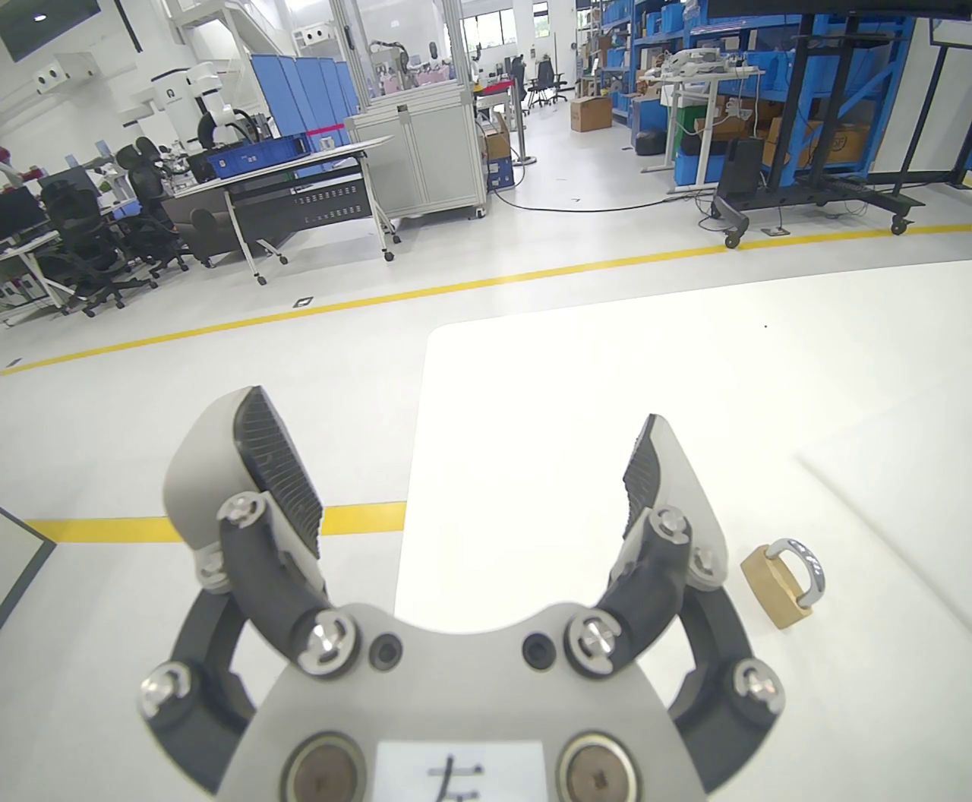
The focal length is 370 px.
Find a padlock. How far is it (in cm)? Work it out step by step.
Location: (771, 580)
Opposite edges: (756, 597), (818, 561)
Size in pixels = √((818 - 756)² + (597 - 561)²) = 72 px
Actual size ≈ 4.5 cm
Distance = focal length · actual size / size in pixels = 370 · 4.5 / 72 = 23.1 cm
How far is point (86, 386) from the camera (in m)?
2.328
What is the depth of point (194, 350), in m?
2.383
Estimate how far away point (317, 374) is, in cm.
190.6
